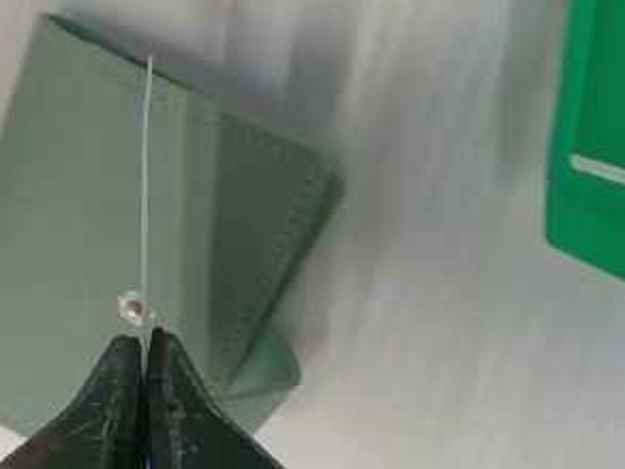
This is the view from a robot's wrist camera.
How much distance separates the camera from the surface at x=367, y=168? Approximately 185 mm.
Distance of the surface at x=581, y=416 from the lens? Depth: 190 mm.
distance camera the surface at x=574, y=3 The camera is 137 mm from the surface at x=574, y=3.
How far is the surface at x=180, y=296 from me, looking through this camera? Roughly 191 mm.
Between the surface at x=371, y=217 and the surface at x=180, y=296, what's the distance? Close to 46 mm.
Depth to the surface at x=313, y=422, please. 207 mm.
What's the camera's distance to the surface at x=371, y=217? Depth: 188 mm.
